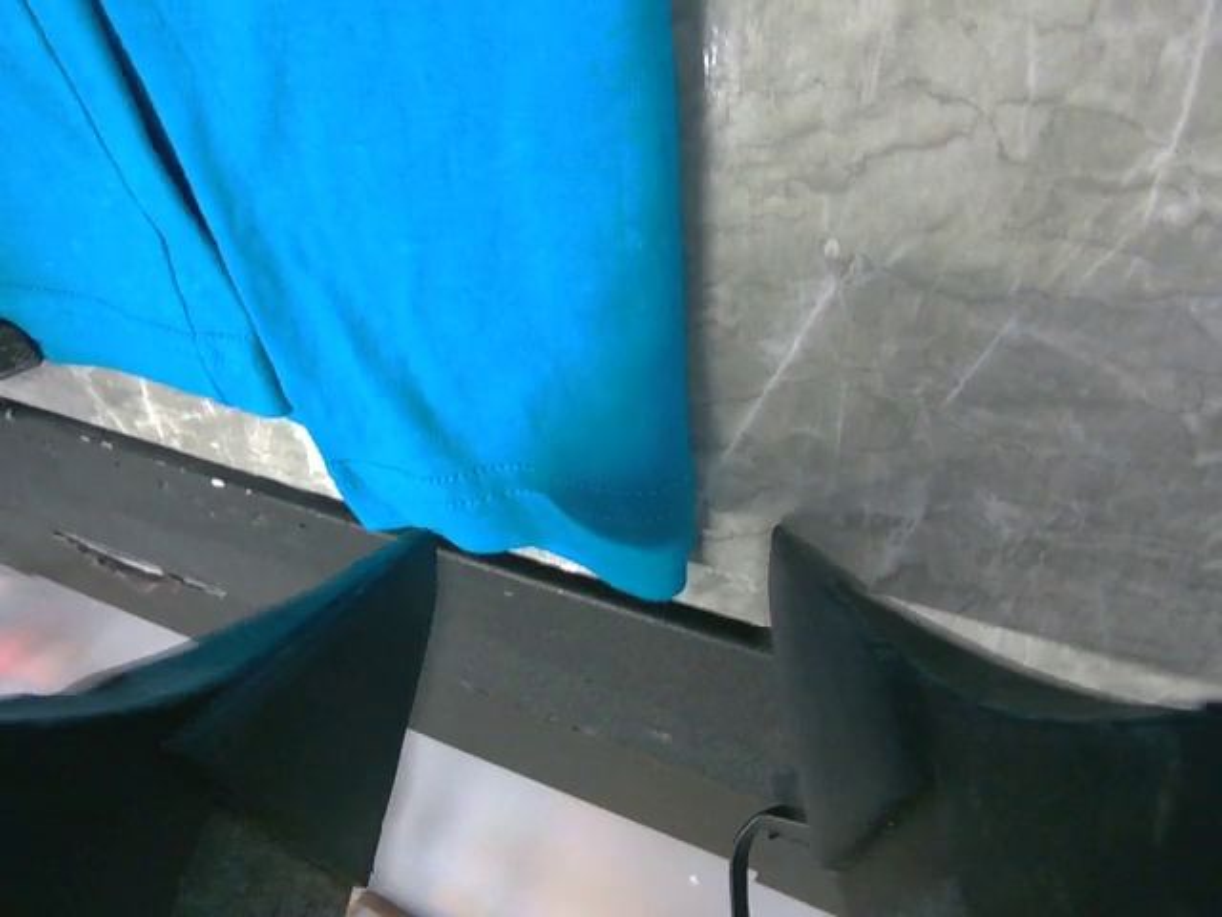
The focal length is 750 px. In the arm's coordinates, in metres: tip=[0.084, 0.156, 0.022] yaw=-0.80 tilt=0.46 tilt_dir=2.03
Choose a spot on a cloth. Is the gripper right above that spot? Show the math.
Cloth: at (384, 224)
Spot straight below the gripper: (606, 536)
Error right in the picture ≈ -0.047 m
Error up in the picture ≈ 0.054 m
Picture right, in the arm's axes = (cos(yaw), sin(yaw)) = (cos(-0.80), sin(-0.80)) = (0.697, -0.717)
Picture up, in the arm's axes = (-sin(yaw), cos(yaw)) = (0.717, 0.697)
Move = error right × picture right + error up × picture up = -0.047 × (0.697, -0.717) + 0.054 × (0.717, 0.697) = (0.006, 0.071) m
New position = tip + move = (0.084, 0.156) + (0.006, 0.071) = (0.090, 0.227) m
Length of the move = √(0.006² + 0.071²) = 0.071 m
Lined up (within 0.02 m)? 0.071 ≥ 0.02, so no
